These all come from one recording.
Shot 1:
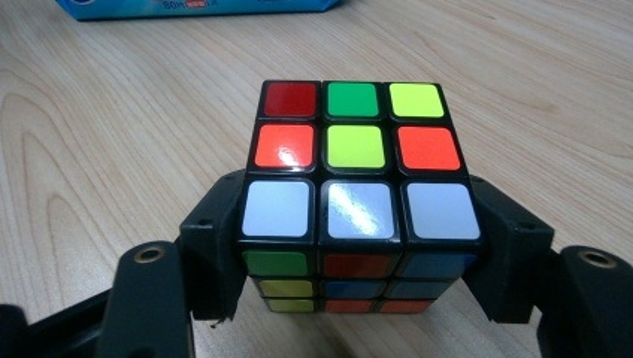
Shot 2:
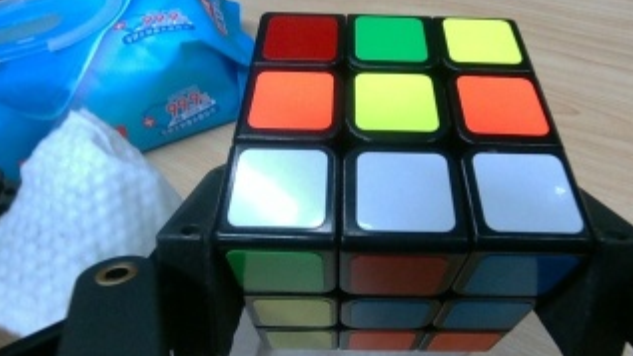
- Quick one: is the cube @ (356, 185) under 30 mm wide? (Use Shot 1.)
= no
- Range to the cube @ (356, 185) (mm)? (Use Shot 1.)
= 71
